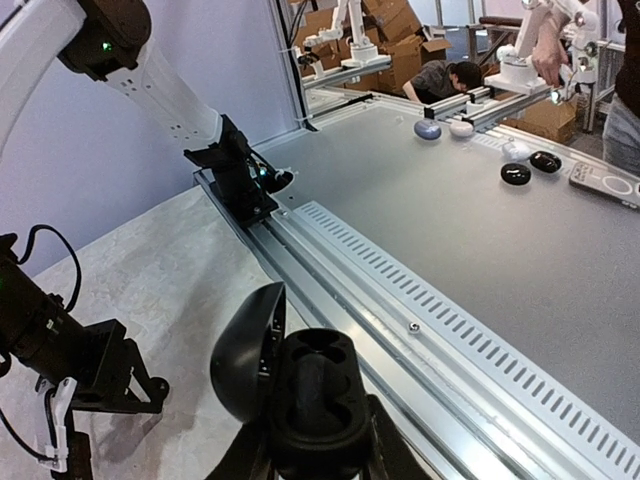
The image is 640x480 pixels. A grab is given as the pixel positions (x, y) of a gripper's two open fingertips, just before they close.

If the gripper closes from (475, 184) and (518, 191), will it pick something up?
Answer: No

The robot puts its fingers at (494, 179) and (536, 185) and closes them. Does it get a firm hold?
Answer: No

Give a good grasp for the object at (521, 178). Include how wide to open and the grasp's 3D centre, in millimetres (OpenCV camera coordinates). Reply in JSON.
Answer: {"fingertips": [[495, 174], [536, 180]], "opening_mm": 67, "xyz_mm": [307, -90, 462]}

